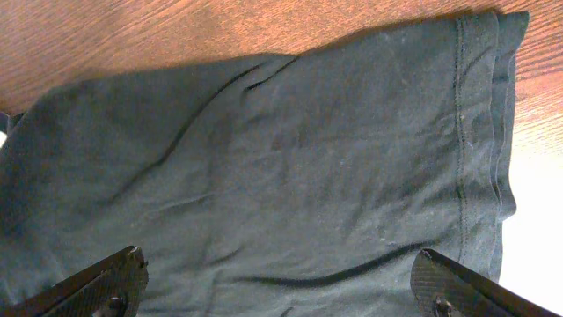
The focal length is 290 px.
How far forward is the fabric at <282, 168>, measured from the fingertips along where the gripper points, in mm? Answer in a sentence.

I'd say 144 millimeters.

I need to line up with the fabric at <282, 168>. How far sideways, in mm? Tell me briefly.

Something like 2 millimeters right.

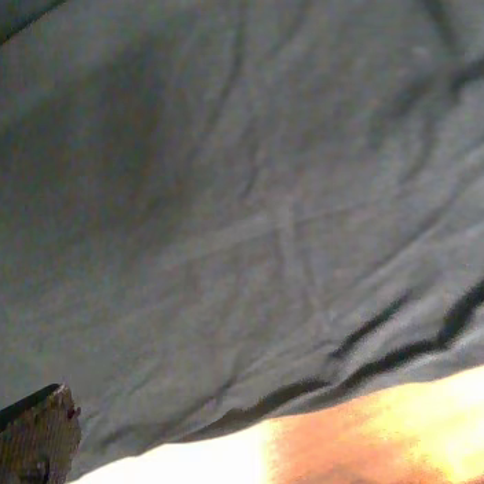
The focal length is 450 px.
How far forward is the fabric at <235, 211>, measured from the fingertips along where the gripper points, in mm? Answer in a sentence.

I'd say 163 millimeters.

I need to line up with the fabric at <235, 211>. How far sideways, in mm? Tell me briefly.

Something like 28 millimeters left.

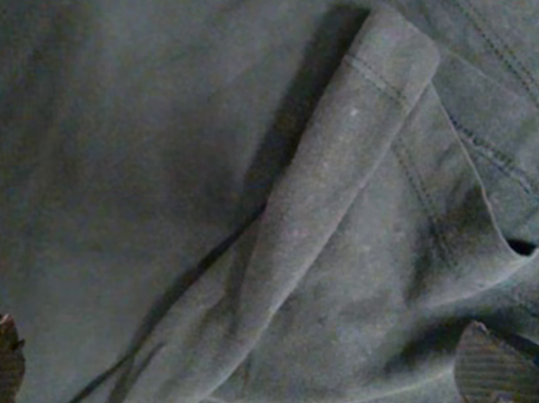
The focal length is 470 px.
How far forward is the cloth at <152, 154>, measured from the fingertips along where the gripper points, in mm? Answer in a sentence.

I'd say 140 millimeters.

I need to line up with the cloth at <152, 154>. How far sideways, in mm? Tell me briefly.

Something like 44 millimeters left.

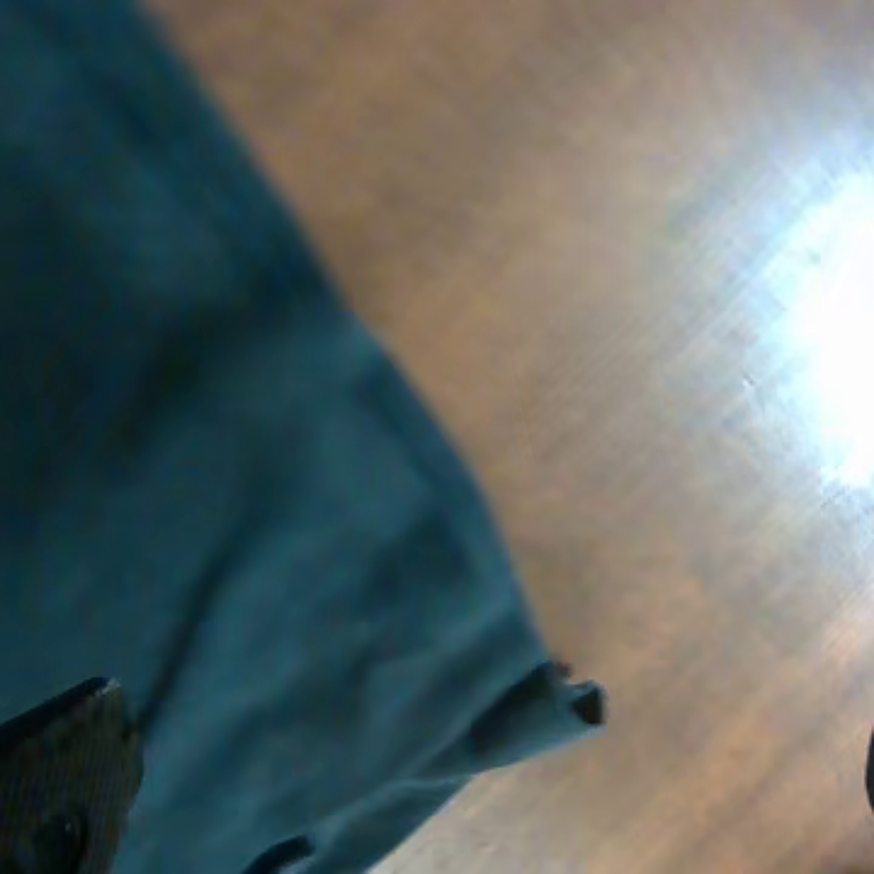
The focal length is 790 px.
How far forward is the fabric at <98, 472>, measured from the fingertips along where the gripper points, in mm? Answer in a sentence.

I'd say 102 millimeters.

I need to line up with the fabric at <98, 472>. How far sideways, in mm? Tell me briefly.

Something like 102 millimeters left.

